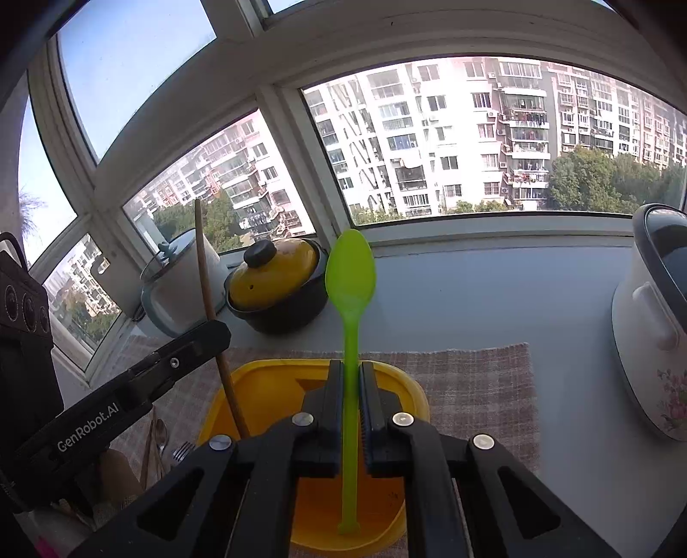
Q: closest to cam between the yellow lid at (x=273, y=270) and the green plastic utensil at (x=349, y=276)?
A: The green plastic utensil is closest.
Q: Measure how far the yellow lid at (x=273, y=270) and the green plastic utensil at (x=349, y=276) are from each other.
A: Just about 24.6 centimeters.
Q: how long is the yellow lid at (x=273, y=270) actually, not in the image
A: Approximately 14.4 centimeters.
